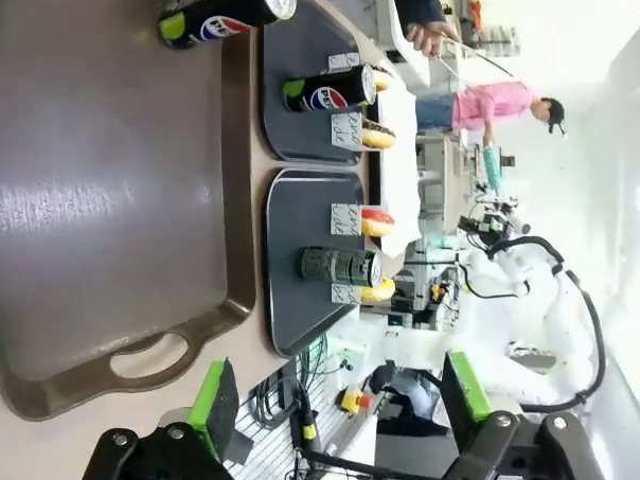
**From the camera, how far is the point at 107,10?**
approx. 24.1cm

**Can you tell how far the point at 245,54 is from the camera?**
approx. 37.5cm

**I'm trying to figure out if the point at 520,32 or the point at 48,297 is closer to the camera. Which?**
the point at 48,297

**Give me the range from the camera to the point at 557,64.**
approx. 339.6cm

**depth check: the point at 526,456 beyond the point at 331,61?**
no

